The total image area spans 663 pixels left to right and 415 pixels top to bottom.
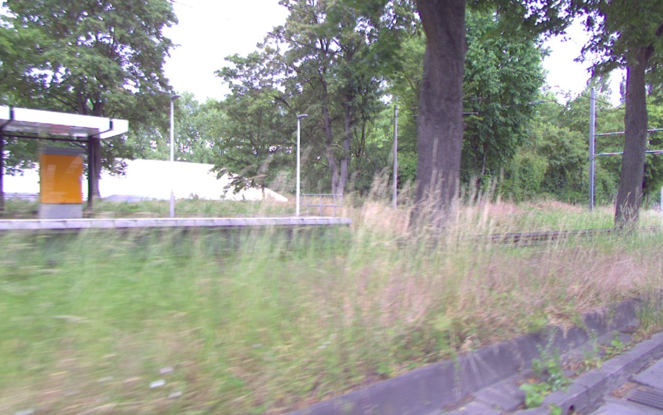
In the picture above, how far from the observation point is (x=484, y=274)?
5.39 m

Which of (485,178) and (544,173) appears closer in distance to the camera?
(485,178)

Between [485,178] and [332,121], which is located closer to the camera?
[332,121]

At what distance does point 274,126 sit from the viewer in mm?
26294

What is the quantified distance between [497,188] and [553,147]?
38.3 ft

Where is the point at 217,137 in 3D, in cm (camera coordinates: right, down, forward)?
(-524, -309, 2198)

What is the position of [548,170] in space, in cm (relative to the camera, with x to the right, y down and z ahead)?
(1862, -303, 4295)

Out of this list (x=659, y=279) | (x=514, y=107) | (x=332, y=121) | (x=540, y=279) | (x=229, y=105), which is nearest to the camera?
(x=540, y=279)

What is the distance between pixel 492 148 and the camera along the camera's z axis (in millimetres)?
32130

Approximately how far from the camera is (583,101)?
2134 inches

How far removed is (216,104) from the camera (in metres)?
23.1

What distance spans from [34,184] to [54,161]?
3.01ft

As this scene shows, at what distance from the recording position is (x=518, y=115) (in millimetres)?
29371

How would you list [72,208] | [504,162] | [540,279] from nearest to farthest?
[540,279] → [72,208] → [504,162]

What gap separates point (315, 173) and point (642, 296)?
2550 cm

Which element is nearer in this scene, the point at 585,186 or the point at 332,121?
the point at 332,121

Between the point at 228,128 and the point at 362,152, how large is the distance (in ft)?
31.9

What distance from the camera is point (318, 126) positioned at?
25340mm

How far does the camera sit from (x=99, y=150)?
21.7 m

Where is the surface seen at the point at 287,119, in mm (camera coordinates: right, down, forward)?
(-2143, -4071, 23463)

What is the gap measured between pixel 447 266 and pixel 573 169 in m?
42.5

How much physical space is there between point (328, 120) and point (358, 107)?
1.82 m

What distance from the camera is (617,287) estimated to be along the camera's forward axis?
19.7 ft
